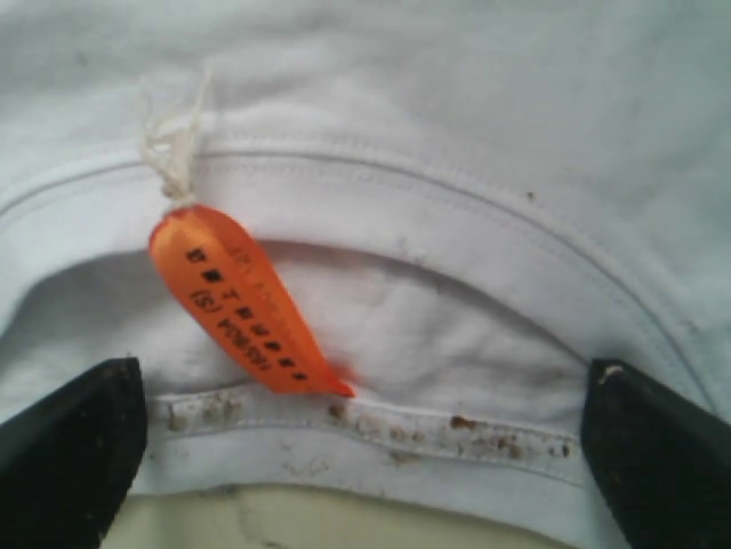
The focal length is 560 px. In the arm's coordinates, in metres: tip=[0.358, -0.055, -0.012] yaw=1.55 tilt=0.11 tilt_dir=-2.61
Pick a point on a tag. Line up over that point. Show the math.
Tag: at (246, 310)
Spot straight below the gripper: (371, 391)
Offset right in the picture ~ -0.023 m
Offset up in the picture ~ 0.025 m
Picture right, in the arm's axes = (cos(yaw), sin(yaw)) = (cos(1.55), sin(1.55)) = (0.021, 1.000)
Picture up, in the arm's axes = (-sin(yaw), cos(yaw)) = (-1.000, 0.021)
Move = offset right * picture right + offset up * picture up = -0.023 * (0.021, 1.000) + 0.025 * (-1.000, 0.021) = (-0.025, -0.022) m
New position = tip + move = (0.358, -0.055) + (-0.025, -0.022) = (0.333, -0.077) m
Length of the move = sqrt((-0.025)**2 + (-0.022)**2) = 0.033 m
Already lined up (within 0.02 m)? 0.033 >= 0.02, so no
